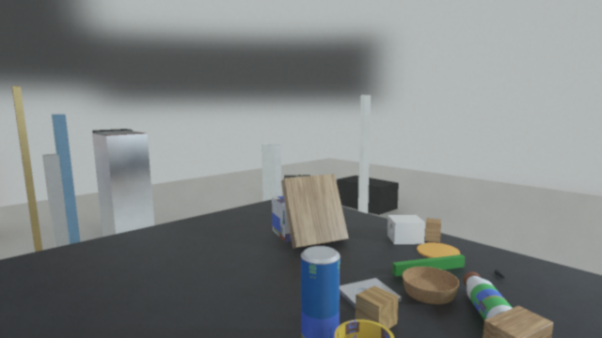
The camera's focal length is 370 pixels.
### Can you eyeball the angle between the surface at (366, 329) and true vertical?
Approximately 1 degree

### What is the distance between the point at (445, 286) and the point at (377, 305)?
Approximately 7.9 in

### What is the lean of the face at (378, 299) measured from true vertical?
Approximately 89 degrees

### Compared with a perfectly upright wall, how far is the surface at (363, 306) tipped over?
Approximately 0 degrees

